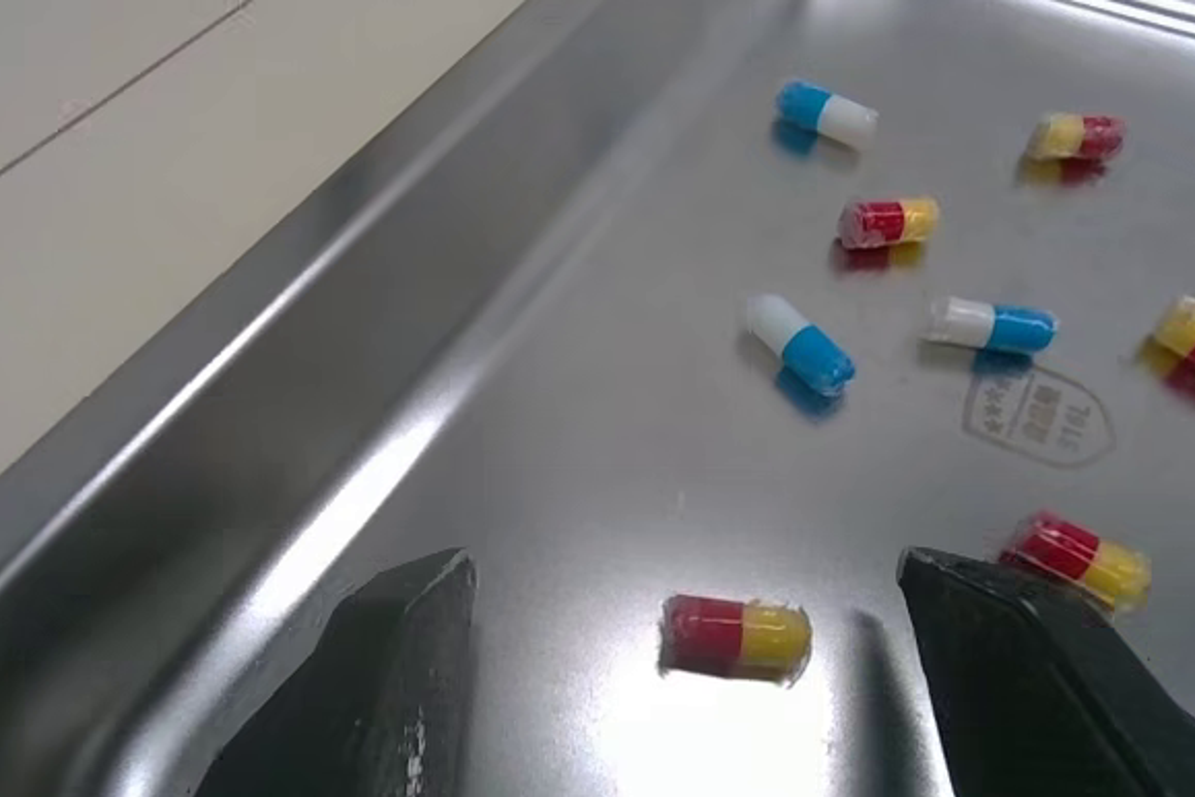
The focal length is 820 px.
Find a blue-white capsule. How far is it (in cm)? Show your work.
Pixel: (960, 321)
Opposite edges: (932, 318), (1052, 335)
Size in the image = sqrt((1052 - 932)^2 + (335 - 318)^2) = 121 px
True size: about 1.9 cm
Distance from the camera = focal length * true size / size in the image = 820 * 1.9 / 121 = 12.9 cm
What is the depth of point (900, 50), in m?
0.189
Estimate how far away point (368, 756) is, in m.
0.063
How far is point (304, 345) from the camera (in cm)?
11.1
